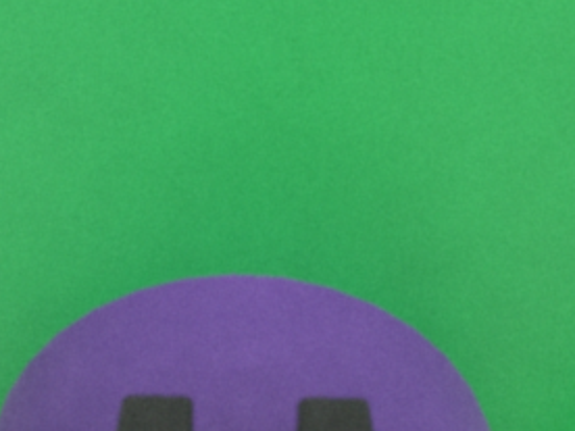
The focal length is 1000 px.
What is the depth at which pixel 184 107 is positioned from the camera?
6.24 inches

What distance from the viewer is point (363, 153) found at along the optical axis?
0.162 metres

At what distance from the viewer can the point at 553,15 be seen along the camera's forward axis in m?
0.153

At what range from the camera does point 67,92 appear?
0.516 feet

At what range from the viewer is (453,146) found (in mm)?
162

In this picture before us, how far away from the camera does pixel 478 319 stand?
0.579ft

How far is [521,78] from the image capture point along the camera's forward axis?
0.157 m

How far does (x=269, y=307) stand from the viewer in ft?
0.535

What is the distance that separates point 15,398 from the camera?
0.554 feet
